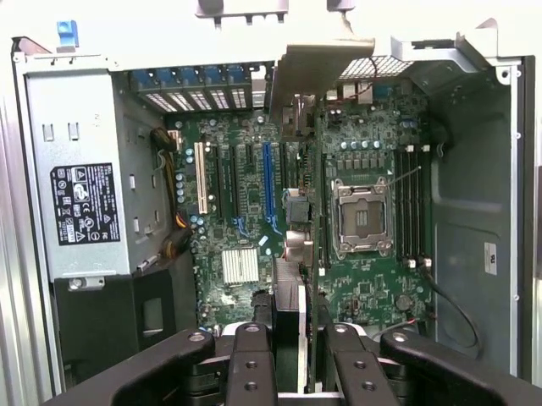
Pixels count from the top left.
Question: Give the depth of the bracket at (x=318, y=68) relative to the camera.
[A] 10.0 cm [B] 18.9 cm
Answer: A

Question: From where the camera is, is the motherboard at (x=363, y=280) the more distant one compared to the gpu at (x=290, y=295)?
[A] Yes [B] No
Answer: A

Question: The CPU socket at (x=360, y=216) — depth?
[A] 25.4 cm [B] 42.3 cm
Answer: B

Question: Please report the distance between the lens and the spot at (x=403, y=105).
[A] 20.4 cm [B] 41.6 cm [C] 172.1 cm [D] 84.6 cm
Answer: B

